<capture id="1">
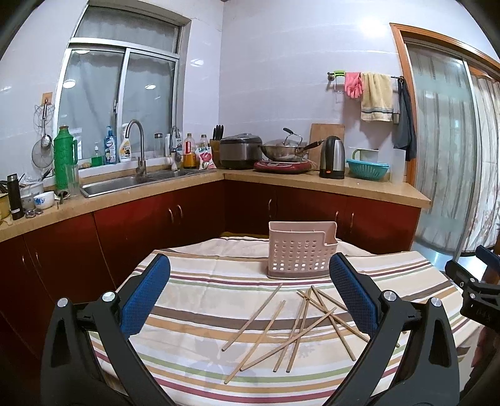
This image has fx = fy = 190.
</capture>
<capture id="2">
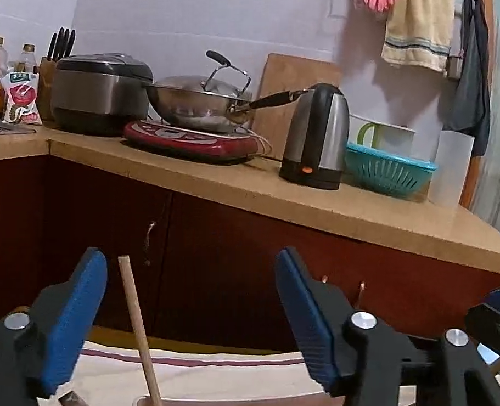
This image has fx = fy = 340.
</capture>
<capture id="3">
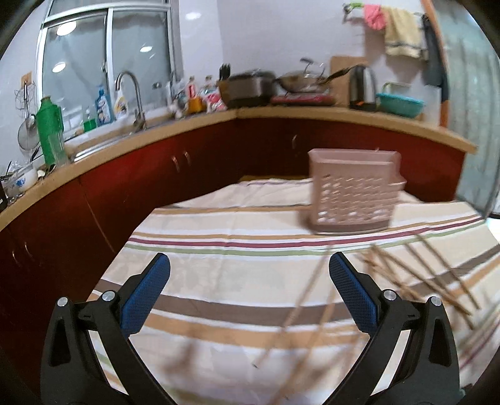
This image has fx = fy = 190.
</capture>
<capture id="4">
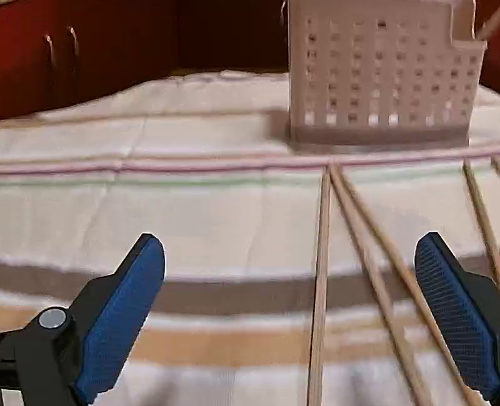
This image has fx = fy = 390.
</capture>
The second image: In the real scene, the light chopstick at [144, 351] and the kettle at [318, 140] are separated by sixty-one centimetres, point to point.
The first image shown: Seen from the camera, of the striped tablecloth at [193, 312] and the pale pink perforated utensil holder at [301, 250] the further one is the pale pink perforated utensil holder.
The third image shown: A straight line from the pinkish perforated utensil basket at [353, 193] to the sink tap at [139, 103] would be one hundred sixteen centimetres long.
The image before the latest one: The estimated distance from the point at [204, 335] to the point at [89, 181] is fifty-eight centimetres.
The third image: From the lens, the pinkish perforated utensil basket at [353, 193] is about twenty-nine centimetres away.
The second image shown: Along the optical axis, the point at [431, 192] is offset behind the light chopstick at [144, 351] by seventy-two centimetres.
